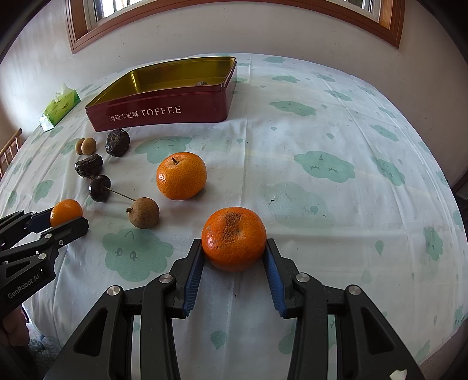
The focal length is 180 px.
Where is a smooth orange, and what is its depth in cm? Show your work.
Pixel: (233, 234)
Edges: (209, 259), (258, 216)
Apparent size = √((258 − 209)² + (259 − 216)²) = 65 px
Physical size ≈ 4.0 cm
Distance = focal length × physical size ÷ apparent size = 180 × 4.0 ÷ 65 = 11.1 cm
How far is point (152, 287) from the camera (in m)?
0.07
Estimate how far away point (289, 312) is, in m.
0.06
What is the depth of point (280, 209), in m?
0.14
